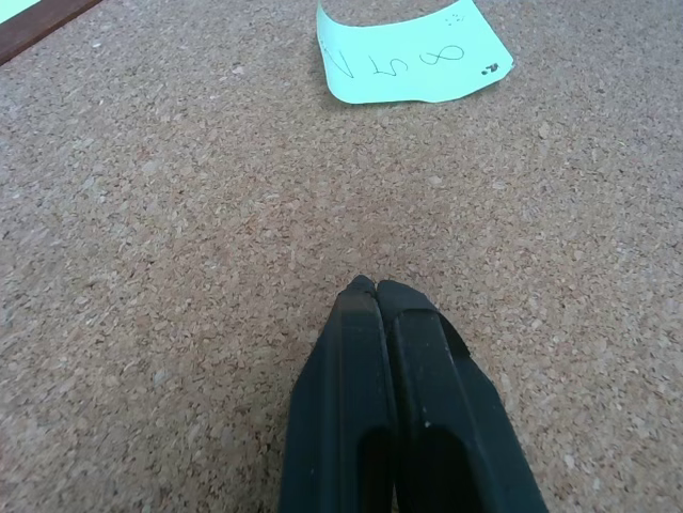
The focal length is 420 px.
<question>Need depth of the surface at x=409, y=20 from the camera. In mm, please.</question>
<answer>~175 mm</answer>
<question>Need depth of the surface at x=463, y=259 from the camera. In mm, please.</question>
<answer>~113 mm</answer>
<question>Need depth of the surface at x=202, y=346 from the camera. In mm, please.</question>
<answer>~98 mm</answer>
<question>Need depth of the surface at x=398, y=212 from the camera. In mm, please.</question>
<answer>~121 mm</answer>
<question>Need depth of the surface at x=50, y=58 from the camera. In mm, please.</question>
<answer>~155 mm</answer>
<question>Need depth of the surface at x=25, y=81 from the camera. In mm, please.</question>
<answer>~147 mm</answer>
